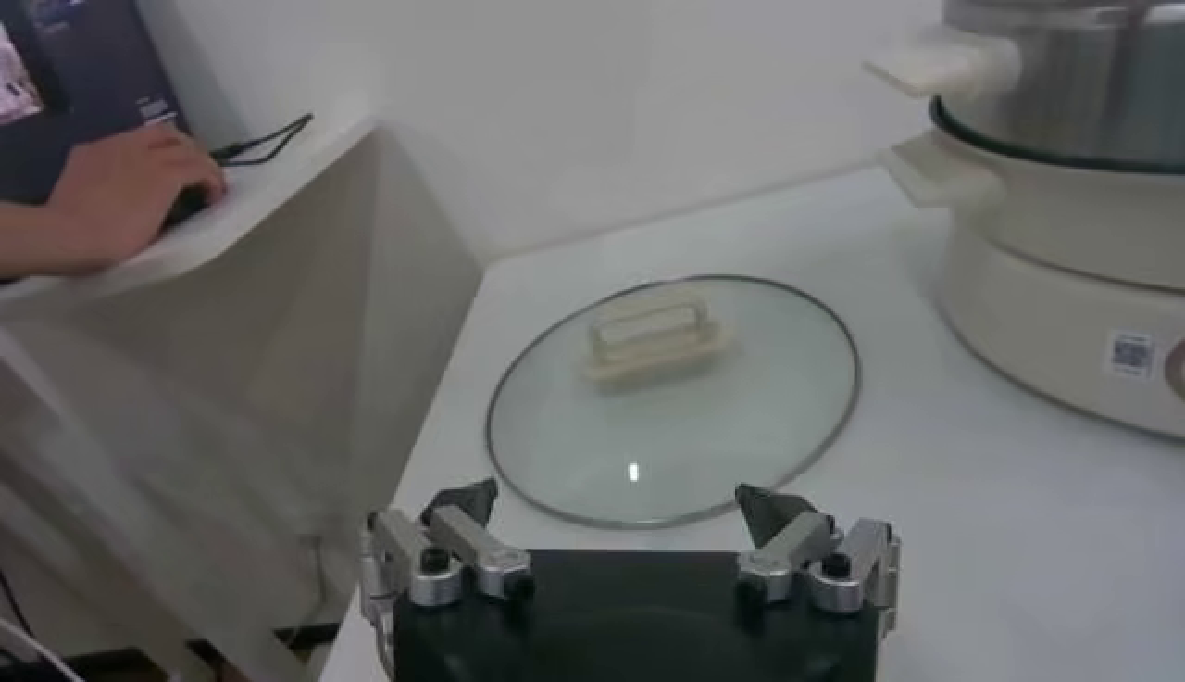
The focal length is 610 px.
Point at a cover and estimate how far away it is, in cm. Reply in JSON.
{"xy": [621, 503], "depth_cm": 37.0}
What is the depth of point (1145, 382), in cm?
29.1
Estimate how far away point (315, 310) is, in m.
0.812
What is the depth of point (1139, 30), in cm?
22.5
